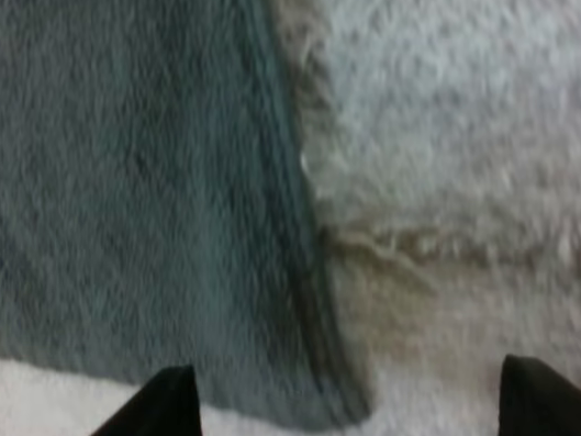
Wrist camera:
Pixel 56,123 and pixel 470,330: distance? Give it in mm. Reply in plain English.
The actual distance between pixel 56,123 and pixel 470,330 is close to 112 mm.
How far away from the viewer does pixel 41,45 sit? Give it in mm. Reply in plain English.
Pixel 41,45 lies at roughly 164 mm from the camera.
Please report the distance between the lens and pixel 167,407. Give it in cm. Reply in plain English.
Pixel 167,407 sits 9.5 cm from the camera.
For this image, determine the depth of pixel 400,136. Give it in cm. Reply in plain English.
Looking through the camera, pixel 400,136 is about 12.1 cm away.
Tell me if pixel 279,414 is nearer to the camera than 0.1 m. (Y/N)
N.
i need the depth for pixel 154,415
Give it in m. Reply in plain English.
Seen from the camera, pixel 154,415 lies at a depth of 0.091 m.
